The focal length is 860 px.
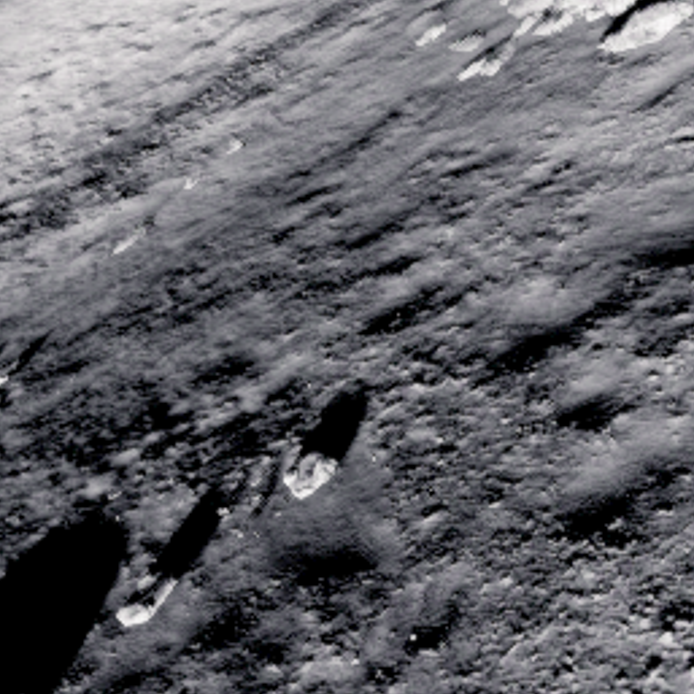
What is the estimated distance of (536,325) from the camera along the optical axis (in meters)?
8.13

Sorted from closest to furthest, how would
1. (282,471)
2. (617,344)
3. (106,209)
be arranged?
1. (617,344)
2. (282,471)
3. (106,209)

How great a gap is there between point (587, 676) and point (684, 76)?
286 inches

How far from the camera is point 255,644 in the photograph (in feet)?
24.0

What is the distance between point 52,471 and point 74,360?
307cm

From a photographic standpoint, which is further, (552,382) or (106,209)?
(106,209)

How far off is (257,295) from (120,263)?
592cm

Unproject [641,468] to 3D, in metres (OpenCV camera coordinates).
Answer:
(2.15, 0.88, 6.19)

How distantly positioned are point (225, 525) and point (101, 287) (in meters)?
9.11

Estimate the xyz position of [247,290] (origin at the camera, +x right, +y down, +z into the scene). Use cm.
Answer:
(-130, -87, 1269)

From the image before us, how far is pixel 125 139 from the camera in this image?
25305 mm

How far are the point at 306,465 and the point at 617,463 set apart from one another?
3.07 meters

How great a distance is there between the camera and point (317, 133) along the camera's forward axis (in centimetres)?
1656

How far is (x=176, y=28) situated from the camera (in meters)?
31.6

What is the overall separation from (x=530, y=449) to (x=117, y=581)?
427cm

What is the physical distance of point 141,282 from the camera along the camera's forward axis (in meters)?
15.7

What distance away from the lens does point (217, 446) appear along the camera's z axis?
9.93 meters

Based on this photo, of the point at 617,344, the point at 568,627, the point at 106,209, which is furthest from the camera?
the point at 106,209

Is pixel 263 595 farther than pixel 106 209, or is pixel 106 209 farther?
pixel 106 209

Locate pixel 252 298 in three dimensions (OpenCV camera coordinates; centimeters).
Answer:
(-119, -74, 1236)

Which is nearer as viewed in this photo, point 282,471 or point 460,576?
point 460,576

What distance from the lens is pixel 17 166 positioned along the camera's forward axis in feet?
96.8

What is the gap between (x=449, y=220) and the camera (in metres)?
10.6
